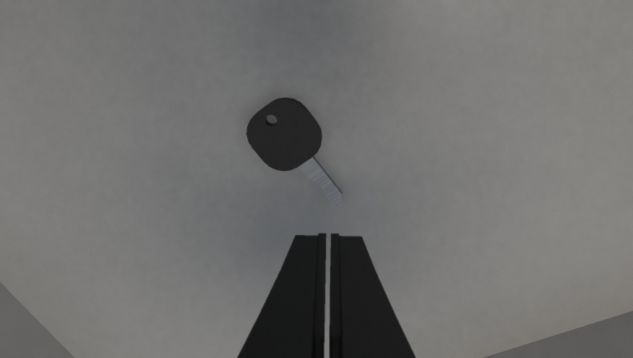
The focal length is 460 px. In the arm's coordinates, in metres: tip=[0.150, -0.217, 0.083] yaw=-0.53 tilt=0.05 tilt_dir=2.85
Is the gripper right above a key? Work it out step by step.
Key: pixel (291, 142)
Spot straight below the gripper: (336, 167)
Offset right in the image ≈ -0.016 m
Offset up in the image ≈ 0.009 m
Image right, in the arm's axes = (cos(yaw), sin(yaw)) = (cos(-0.53), sin(-0.53)) = (0.863, -0.506)
Image up, in the arm's axes = (-sin(yaw), cos(yaw)) = (0.506, 0.863)
Move = offset right · image right + offset up · image up = -0.016 · (0.863, -0.506) + 0.009 · (0.506, 0.863) = (-0.009, 0.016) m
New position = tip + move = (0.150, -0.217) + (-0.009, 0.016) = (0.141, -0.201) m
Length of the move = √((-0.009)² + 0.016²) = 0.018 m
Lined up (within 0.02 m)? 0.018 < 0.02, so yes
